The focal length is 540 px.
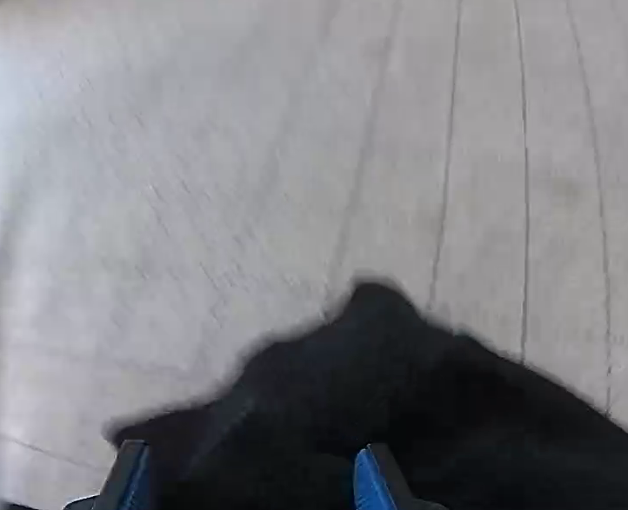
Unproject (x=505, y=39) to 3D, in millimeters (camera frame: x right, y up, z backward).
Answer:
(97, 108, -239)

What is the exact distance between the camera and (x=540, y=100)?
0.701 ft

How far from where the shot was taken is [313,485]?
0.399ft

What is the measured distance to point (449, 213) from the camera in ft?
0.582

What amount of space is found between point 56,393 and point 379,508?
10.2 cm

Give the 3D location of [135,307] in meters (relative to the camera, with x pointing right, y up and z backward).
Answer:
(-0.054, -0.015, -0.156)

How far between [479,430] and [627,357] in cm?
5.9

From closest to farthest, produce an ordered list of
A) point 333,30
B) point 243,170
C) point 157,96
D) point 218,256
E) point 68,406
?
point 68,406 < point 218,256 < point 243,170 < point 157,96 < point 333,30

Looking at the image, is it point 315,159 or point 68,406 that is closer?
point 68,406

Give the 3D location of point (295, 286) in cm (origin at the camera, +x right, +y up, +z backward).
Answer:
(-0.6, -0.9, -16.0)

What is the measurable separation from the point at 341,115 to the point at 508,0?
14.6 centimetres

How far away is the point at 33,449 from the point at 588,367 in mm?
169

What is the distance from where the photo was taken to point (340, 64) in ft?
0.732

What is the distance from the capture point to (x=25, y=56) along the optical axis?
245 mm

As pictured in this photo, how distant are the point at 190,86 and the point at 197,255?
0.290ft

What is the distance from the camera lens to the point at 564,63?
23.1 centimetres

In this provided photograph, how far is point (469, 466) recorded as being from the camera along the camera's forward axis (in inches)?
5.07

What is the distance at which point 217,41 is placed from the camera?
23.4 cm

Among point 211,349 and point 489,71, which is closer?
point 211,349

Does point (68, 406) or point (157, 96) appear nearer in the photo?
point (68, 406)

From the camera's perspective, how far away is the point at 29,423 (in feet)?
0.453

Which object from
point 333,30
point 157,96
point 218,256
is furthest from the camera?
point 333,30
